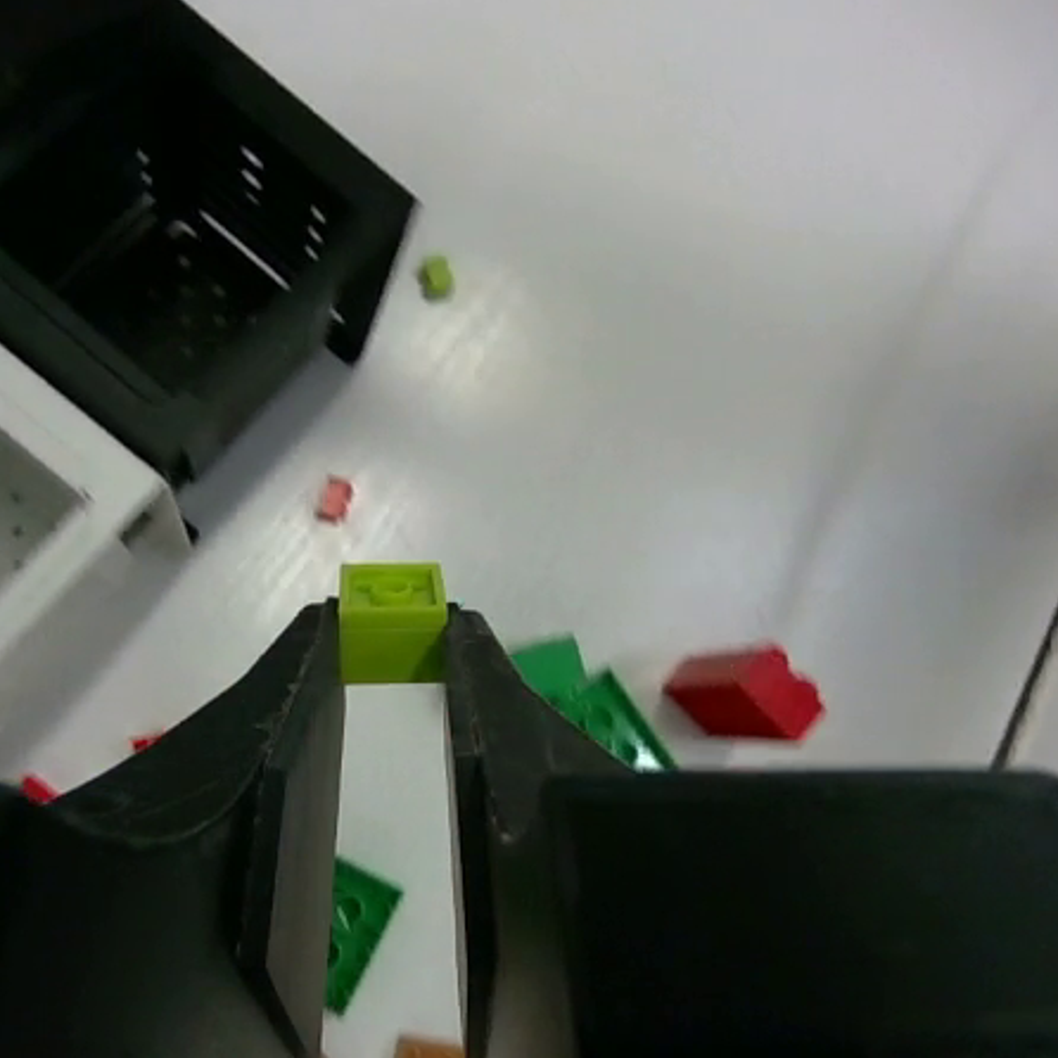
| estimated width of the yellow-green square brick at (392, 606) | 1.5 cm. |
